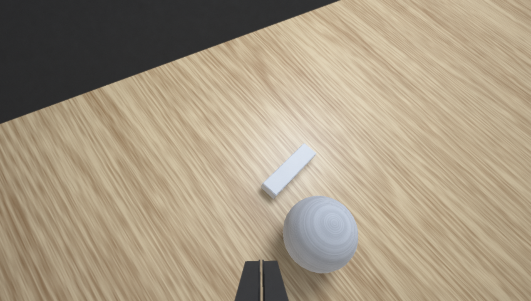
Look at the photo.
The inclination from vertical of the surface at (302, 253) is 24°.
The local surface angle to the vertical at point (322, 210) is 66°.
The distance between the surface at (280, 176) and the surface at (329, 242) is 8.2 cm.
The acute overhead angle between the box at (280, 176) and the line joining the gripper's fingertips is 47°.
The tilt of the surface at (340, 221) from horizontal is 10°.
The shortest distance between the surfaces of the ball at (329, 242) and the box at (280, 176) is 2.1 cm.
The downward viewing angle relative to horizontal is 58°.
